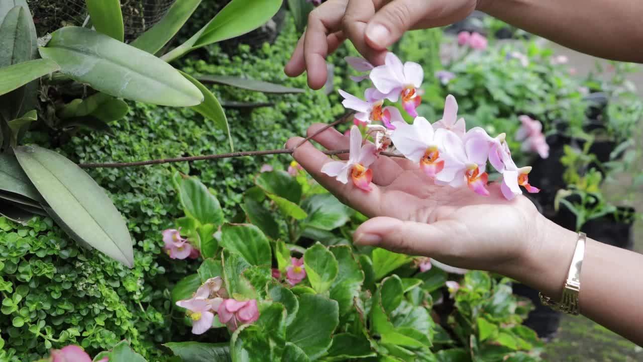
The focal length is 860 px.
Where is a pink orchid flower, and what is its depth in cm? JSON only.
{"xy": [465, 162], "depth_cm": 47.8}
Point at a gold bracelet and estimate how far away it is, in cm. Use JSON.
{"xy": [570, 283], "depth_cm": 48.8}
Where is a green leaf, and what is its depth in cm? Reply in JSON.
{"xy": [119, 69], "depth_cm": 49.4}
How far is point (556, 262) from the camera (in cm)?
48.9
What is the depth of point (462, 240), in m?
0.450
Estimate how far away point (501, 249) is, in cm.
46.5
